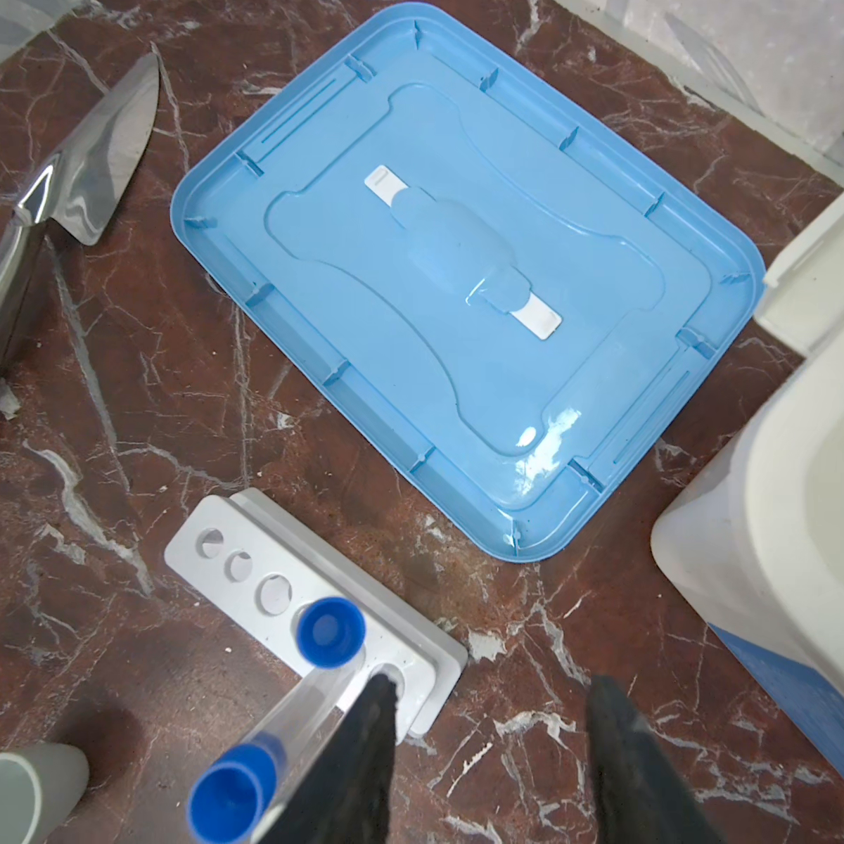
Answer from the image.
If a wiper moved leftward across the whole photo, which would it pass later, the blue cap seen at (331, 628) or the small white cup seen at (17, 793)?
the small white cup
Looking from the camera, should the label 'the small white cup seen at (17, 793) is on the left of the blue cap seen at (331, 628)' be rejected?
no
A rangefinder aimed at the blue cap seen at (331, 628) accidentally measured the small white cup seen at (17, 793) instead. Is the resulting reading for the blue cap seen at (331, 628) too high or too low?
too high
If they were matching objects, which would take up fewer pixels in this wrist-camera shot, the blue cap seen at (331, 628) or the small white cup seen at (17, 793)?
the small white cup
